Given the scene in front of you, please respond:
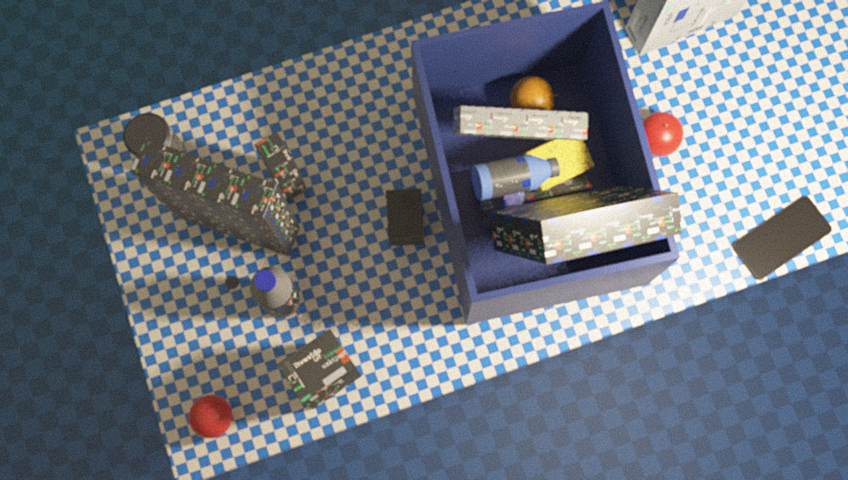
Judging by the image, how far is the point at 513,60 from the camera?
1641 millimetres

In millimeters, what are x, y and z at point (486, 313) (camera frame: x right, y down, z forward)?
(95, 112, 1552)

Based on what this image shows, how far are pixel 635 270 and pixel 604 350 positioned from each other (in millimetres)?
1129

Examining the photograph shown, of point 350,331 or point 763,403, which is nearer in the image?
point 350,331

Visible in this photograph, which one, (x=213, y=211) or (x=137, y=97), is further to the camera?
(x=137, y=97)

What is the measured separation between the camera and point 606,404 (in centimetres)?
252.2

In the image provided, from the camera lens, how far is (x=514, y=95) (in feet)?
5.419

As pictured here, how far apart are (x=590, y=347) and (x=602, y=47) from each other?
1.145 meters

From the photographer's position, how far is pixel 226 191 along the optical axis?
1.411 m

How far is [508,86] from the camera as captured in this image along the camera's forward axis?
1.718 metres

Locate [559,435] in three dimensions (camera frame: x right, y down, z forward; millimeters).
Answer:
(332, 480, 2506)

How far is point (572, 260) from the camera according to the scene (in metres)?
1.652

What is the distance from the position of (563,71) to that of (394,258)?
0.428m

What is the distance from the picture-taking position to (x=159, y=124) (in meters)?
1.593

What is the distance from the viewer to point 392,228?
1.599 metres

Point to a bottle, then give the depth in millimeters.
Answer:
(275, 292), 1498 millimeters

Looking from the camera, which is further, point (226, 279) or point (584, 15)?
point (226, 279)

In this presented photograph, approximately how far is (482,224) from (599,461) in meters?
1.055
